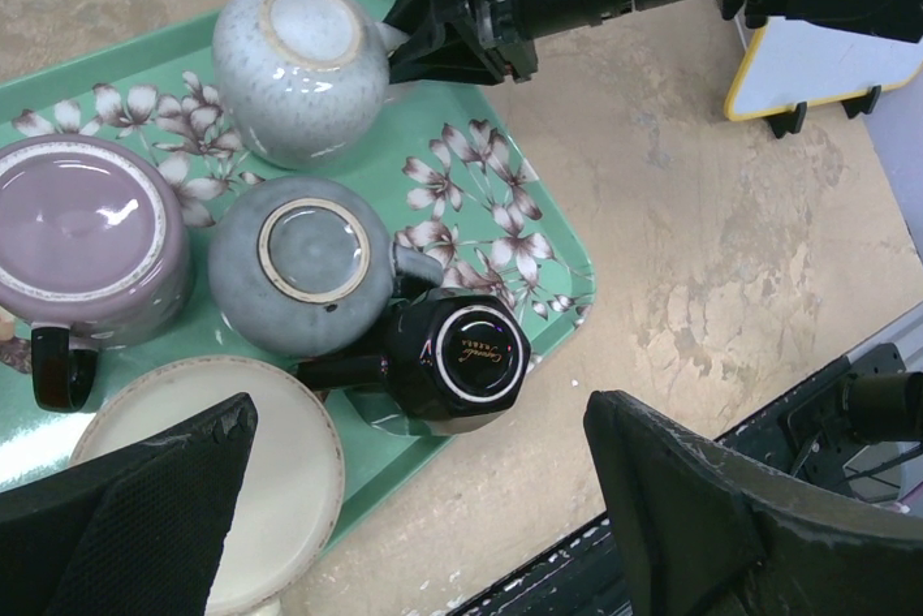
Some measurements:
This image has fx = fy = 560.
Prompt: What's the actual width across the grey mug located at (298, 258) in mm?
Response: 89 mm.

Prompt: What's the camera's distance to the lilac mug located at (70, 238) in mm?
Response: 229 mm.

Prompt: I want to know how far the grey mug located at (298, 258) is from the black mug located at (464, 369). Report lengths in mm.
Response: 95 mm.

